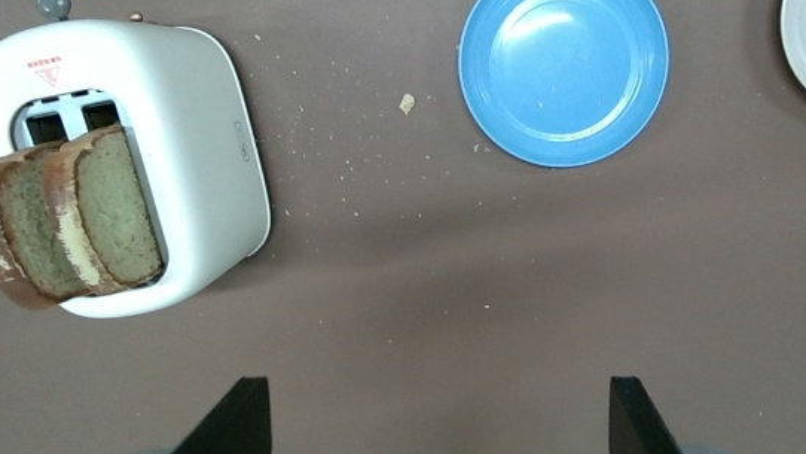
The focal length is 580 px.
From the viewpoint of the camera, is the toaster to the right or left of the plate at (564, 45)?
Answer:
left
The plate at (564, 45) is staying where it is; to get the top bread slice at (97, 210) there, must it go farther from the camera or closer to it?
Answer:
farther
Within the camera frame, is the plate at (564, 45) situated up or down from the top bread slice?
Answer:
up
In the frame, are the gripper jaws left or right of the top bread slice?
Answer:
right
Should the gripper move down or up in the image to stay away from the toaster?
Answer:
down
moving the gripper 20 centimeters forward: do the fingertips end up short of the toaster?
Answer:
Yep.
